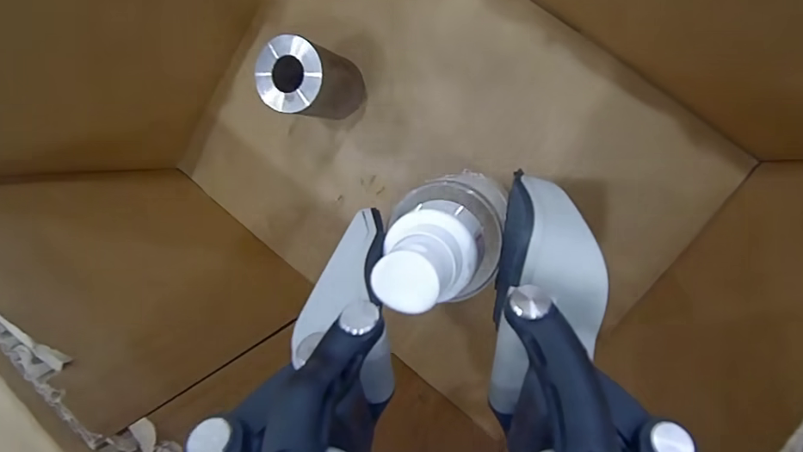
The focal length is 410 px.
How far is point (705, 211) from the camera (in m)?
0.208
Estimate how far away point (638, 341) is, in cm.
19.3
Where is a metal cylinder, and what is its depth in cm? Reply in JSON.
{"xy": [298, 77], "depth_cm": 20.8}
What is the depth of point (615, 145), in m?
0.215
